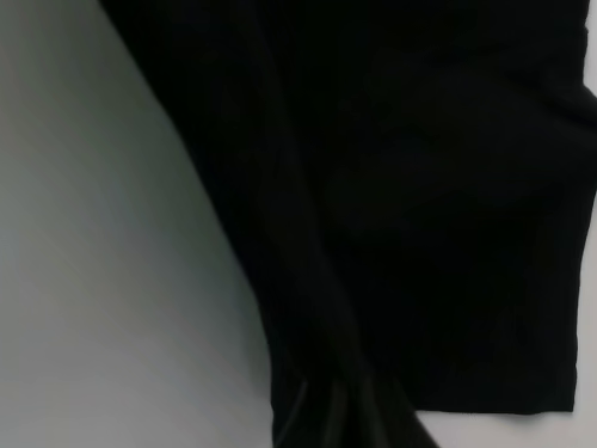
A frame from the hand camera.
sensor-to-fabric seen at 444,188 distance: 289 mm
the spot at pixel 534,115 distance to camera: 294 mm
the spot at pixel 197,348 z-depth: 294 mm
depth to the spot at pixel 517,203: 299 mm
the spot at pixel 210,413 distance from lens: 303 mm
